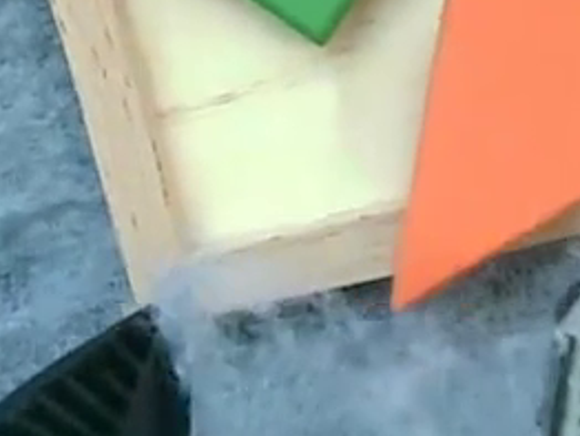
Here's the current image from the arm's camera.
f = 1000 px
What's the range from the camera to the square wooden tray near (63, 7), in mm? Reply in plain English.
The square wooden tray near (63, 7) is at a depth of 142 millimeters.
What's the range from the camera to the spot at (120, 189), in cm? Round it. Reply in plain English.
From the lens, the spot at (120, 189) is about 15 centimeters away.
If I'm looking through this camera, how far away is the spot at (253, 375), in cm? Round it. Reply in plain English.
From the lens, the spot at (253, 375) is about 16 centimeters away.
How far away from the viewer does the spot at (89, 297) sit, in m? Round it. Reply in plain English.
The spot at (89, 297) lies at roughly 0.16 meters from the camera.
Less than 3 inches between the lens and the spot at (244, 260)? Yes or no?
no
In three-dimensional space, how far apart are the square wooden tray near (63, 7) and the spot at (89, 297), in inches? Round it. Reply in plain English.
Measured in 3D, the distance from the square wooden tray near (63, 7) to the spot at (89, 297) is 2 inches.
